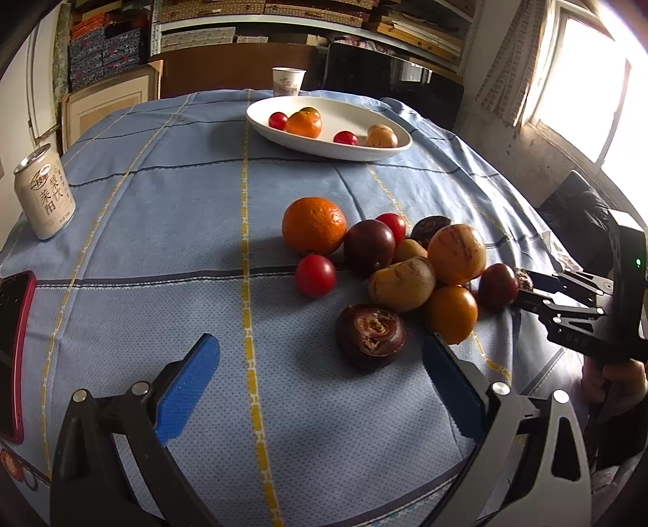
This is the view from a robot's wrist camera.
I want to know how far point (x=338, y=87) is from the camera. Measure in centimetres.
107.8
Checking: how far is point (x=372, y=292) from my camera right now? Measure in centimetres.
15.8
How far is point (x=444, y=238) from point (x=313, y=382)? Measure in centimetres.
11.8
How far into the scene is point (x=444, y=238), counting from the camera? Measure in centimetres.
14.6
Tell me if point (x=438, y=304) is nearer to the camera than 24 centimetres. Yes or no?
yes
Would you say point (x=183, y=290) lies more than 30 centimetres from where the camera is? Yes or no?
no
